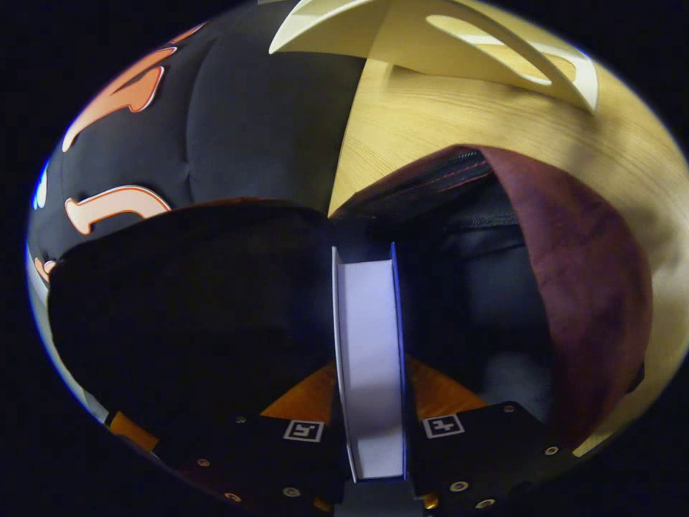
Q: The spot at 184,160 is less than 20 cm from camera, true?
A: No
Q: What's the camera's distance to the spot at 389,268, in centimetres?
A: Approx. 13.0 cm
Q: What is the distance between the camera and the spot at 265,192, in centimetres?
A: Approx. 43.9 cm
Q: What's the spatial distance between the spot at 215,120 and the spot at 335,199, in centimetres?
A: Approx. 33.1 cm
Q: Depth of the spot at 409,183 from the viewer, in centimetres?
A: Approx. 11.6 cm
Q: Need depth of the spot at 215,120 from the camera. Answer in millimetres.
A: Approx. 281 mm
